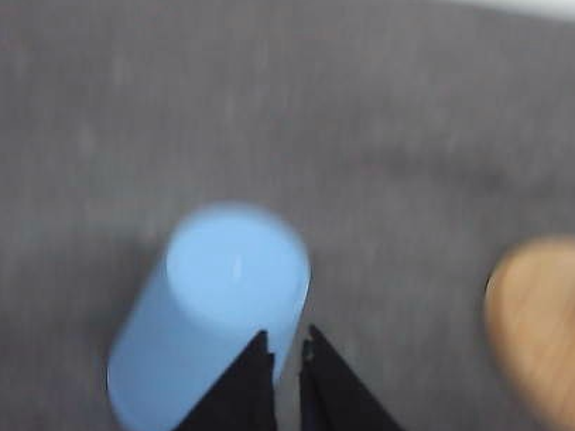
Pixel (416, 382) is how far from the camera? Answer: 37.6 centimetres.
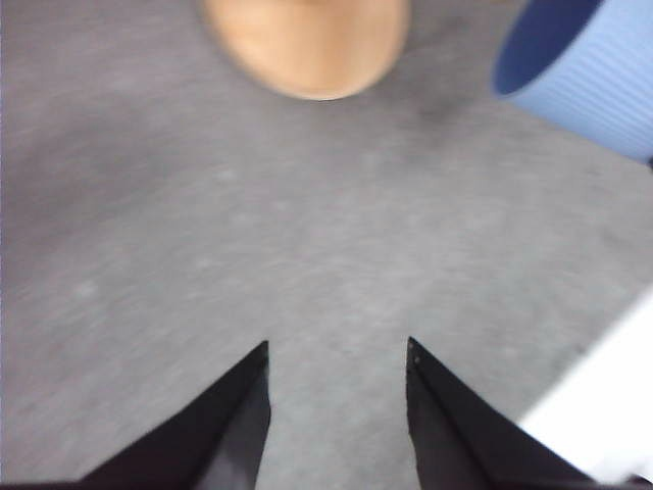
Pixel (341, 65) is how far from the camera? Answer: 35.5 centimetres.
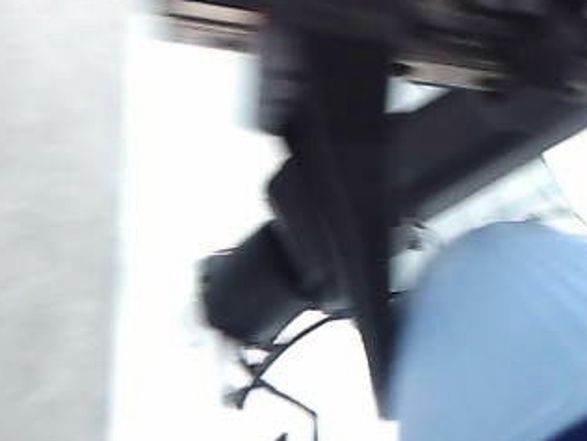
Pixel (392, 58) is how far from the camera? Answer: 18.2 centimetres.
